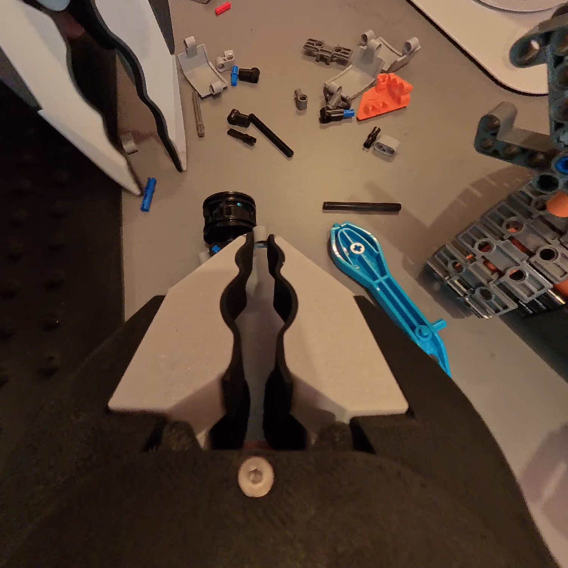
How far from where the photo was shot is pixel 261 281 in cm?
17.7

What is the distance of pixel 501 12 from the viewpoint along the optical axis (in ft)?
0.824

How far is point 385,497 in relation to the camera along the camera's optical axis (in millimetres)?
51

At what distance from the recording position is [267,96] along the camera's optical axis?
8.80 inches

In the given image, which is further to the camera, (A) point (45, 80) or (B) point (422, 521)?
(A) point (45, 80)

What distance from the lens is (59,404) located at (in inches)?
2.44

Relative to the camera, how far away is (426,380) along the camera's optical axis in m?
0.074

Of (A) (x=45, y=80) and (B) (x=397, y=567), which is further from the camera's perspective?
(A) (x=45, y=80)

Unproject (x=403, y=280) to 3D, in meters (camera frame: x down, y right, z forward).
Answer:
(-0.003, 0.067, 0.179)

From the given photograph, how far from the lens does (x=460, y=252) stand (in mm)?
146

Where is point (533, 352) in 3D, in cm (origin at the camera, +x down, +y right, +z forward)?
(3.4, 12.6, 16.8)

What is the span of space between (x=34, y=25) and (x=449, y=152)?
238 millimetres

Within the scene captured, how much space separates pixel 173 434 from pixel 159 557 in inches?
0.73

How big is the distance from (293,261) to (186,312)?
0.043 metres

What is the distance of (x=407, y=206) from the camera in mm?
195

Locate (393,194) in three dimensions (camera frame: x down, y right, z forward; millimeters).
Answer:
(-59, 69, 198)

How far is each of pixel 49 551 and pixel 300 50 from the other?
0.306 m

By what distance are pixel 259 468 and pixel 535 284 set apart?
13.7 centimetres

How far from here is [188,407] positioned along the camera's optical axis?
2.56 inches
